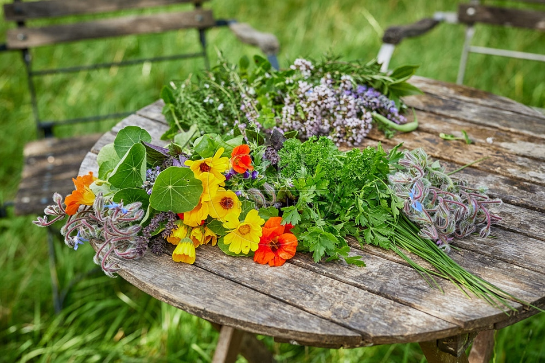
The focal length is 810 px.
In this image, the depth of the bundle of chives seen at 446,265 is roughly 86.8 cm.
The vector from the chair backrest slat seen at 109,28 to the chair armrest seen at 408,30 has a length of 62.2 cm.
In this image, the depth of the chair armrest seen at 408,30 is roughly 154.9 cm.
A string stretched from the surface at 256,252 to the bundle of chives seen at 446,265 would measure 20.7 cm.
